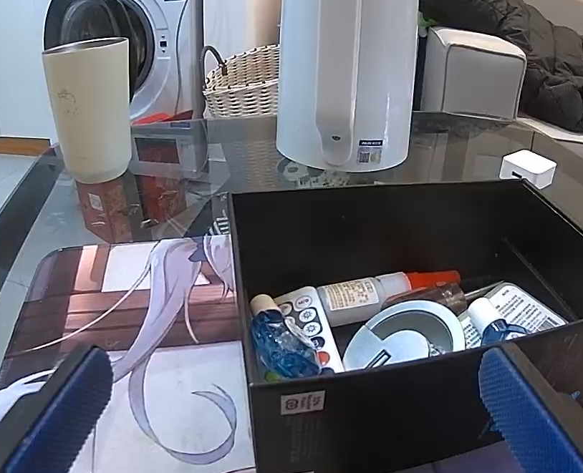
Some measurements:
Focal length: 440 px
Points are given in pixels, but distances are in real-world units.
The segment joining pixel (311, 105) and pixel (21, 376) has a length of 320 mm.
The camera sees pixel (39, 124) at a depth of 1482 mm.
In the real scene, pixel (39, 124) and pixel (165, 80) are separated by 681 mm, point to point.
The z-distance from the camera to pixel (210, 195) is 371 mm.
